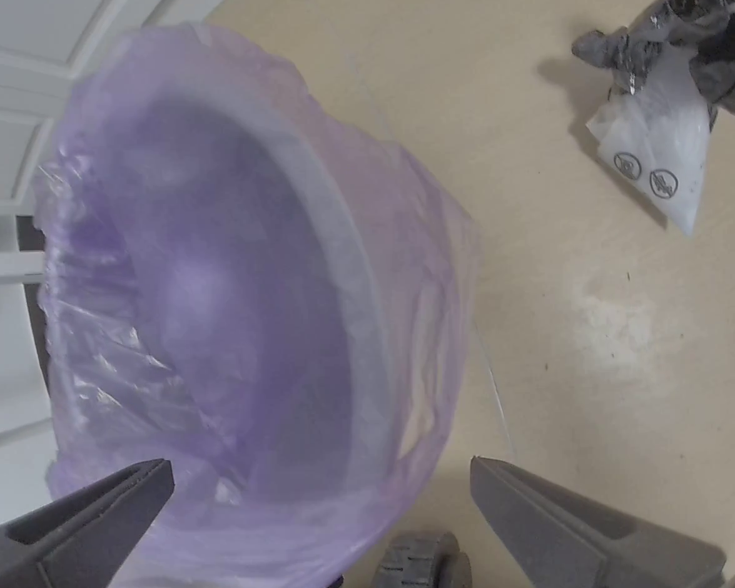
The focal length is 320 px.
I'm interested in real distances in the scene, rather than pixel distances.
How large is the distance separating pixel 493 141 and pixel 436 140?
0.174ft

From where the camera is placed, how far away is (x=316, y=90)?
13.10 inches

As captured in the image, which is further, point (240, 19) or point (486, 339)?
point (240, 19)

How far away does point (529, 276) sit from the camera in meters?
0.279

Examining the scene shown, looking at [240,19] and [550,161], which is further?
[240,19]

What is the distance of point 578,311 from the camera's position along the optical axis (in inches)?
10.41

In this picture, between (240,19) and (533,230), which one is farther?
(240,19)

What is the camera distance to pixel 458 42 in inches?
10.74

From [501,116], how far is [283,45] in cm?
27.8

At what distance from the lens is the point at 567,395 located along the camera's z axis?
0.270 metres

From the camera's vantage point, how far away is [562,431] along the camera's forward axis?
272 mm

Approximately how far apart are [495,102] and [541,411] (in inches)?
11.27

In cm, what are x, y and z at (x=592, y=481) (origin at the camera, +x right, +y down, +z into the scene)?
(22.1, 17.3, 25.4)

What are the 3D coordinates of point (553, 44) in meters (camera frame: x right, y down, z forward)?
(0.182, -0.230, 0.242)

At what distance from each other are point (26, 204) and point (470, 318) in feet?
3.079

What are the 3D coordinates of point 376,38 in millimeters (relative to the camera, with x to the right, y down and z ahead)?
(19, -276, 300)

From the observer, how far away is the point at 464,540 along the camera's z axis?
31.4 centimetres

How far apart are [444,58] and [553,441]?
1.246 ft

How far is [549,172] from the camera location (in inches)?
10.38

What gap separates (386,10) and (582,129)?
0.236 metres

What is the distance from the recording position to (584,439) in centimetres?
25.9
